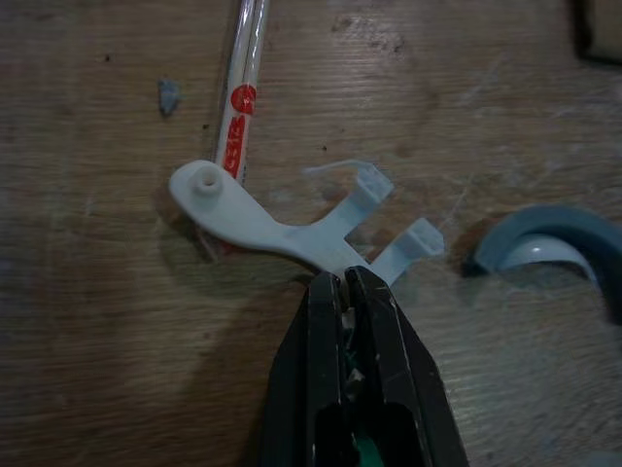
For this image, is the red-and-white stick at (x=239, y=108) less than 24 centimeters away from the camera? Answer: yes
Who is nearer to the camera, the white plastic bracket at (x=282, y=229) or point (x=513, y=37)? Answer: the white plastic bracket at (x=282, y=229)
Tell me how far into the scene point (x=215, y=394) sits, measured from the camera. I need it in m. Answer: ~0.101 meters
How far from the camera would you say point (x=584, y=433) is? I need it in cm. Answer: ~11.0 centimeters
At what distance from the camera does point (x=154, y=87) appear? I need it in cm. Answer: ~12.1 centimeters
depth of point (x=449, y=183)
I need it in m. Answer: ~0.129 meters
